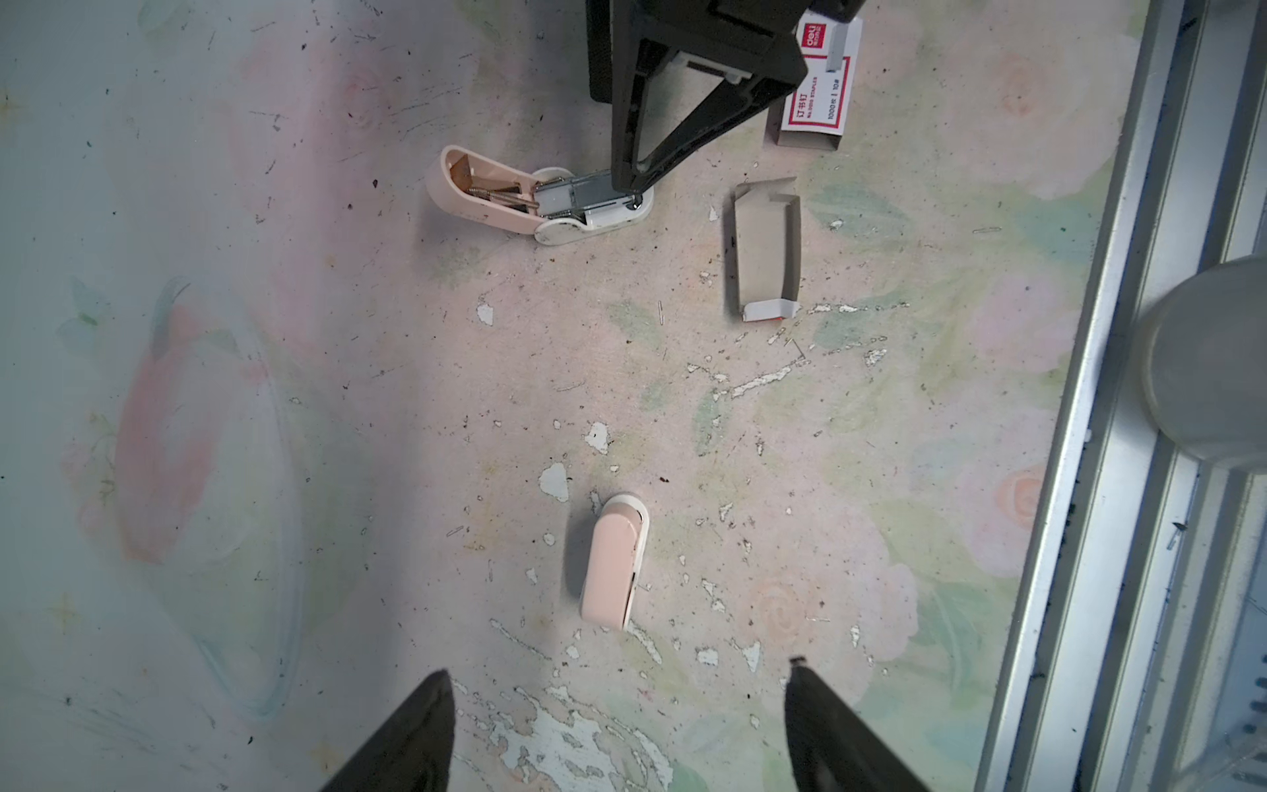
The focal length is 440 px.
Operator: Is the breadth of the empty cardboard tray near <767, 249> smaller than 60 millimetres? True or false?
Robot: True
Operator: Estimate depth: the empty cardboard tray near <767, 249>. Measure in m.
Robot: The camera is 0.236 metres from the empty cardboard tray near <767, 249>.
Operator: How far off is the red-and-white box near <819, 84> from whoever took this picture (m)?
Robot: It's 0.217 metres away.
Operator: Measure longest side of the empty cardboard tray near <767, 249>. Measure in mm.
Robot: About 69 millimetres.
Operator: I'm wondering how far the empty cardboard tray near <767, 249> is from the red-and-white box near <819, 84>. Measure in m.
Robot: Straight line: 0.073 metres.
